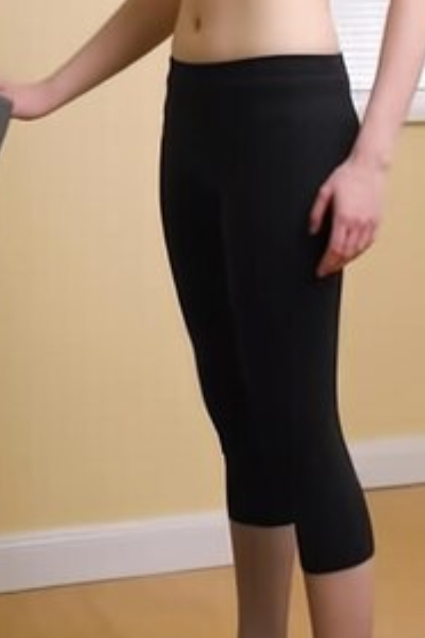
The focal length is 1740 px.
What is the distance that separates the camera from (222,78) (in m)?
2.03

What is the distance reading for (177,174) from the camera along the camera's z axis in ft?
6.96

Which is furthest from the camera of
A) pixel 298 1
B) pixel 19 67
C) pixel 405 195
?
pixel 405 195

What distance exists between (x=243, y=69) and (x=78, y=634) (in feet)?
3.64

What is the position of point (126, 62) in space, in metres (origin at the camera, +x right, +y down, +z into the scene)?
(-0.11, -0.34, 2.31)

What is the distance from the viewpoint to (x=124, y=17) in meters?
2.29

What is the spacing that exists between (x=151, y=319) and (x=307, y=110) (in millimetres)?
1114

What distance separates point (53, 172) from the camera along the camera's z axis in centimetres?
297

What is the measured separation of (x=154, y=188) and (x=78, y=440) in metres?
0.46

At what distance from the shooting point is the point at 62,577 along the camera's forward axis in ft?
9.93

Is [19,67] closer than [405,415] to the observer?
Yes

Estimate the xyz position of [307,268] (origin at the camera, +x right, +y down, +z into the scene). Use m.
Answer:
(0.11, -0.06, 2.01)

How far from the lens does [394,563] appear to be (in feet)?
10.3

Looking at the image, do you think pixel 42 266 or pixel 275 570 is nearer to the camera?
pixel 275 570

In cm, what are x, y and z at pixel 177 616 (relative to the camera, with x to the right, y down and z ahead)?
(-6, 48, 284)

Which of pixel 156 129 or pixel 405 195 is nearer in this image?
pixel 156 129

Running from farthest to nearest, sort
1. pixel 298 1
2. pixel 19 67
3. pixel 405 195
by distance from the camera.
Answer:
pixel 405 195, pixel 19 67, pixel 298 1

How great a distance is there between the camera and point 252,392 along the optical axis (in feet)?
6.84

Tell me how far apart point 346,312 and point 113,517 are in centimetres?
82

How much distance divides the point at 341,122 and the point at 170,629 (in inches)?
41.7

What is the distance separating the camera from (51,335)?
300 cm

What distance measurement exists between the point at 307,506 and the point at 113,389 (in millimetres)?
1032

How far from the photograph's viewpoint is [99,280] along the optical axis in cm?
302
